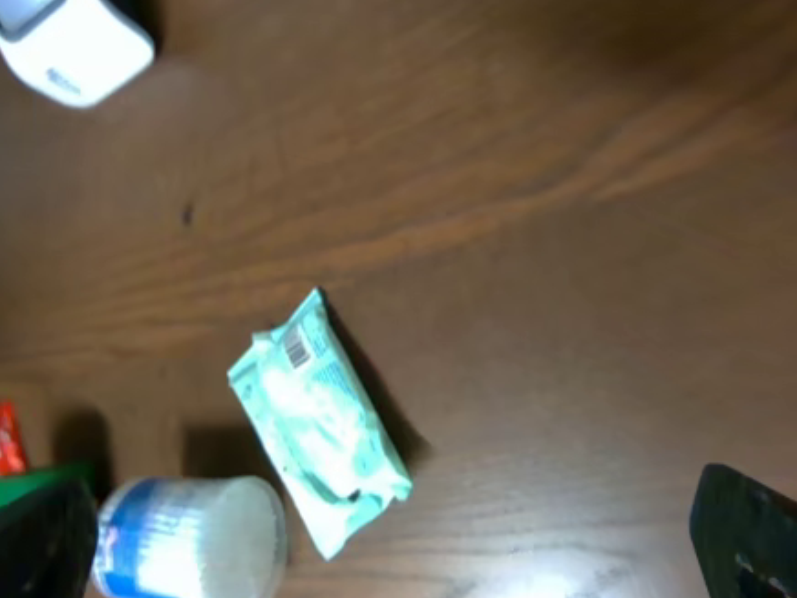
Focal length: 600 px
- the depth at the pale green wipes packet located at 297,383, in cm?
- 34.3 centimetres
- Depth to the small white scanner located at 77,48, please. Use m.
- 0.391 metres
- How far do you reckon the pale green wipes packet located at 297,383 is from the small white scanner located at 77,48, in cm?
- 26.9 centimetres
